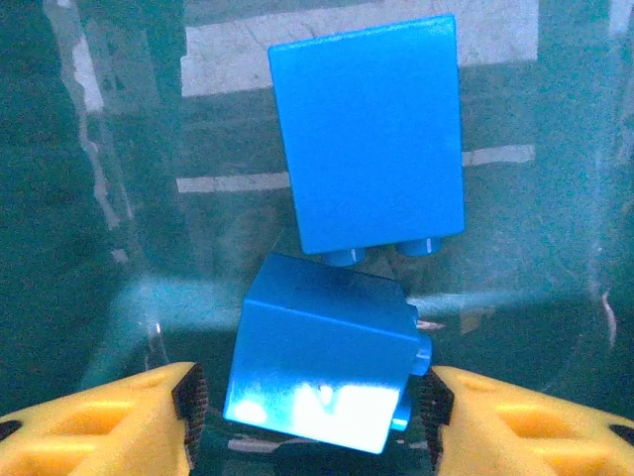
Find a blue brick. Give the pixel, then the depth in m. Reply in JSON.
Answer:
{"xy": [322, 362], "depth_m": 0.084}

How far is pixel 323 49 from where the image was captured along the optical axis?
66mm

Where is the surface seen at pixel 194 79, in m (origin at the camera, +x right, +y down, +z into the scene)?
(-0.030, -0.042, 0.100)

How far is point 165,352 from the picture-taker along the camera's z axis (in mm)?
121

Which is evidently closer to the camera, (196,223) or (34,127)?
(34,127)

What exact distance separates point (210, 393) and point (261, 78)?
0.095 m

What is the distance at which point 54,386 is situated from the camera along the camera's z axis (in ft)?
0.292

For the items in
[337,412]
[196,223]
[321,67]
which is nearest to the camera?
[321,67]

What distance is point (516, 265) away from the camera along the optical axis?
10.5 cm

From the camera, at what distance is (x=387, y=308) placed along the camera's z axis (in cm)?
9.2

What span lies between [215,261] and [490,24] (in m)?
0.093

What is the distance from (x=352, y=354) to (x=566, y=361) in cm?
7.1

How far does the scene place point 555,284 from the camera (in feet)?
0.346

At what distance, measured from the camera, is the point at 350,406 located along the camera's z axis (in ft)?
0.285

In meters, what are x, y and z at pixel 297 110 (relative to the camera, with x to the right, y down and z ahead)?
(-0.002, -0.023, 0.070)

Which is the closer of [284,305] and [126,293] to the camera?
[284,305]

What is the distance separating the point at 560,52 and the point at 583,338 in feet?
0.249

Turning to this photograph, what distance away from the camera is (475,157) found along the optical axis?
0.325 ft
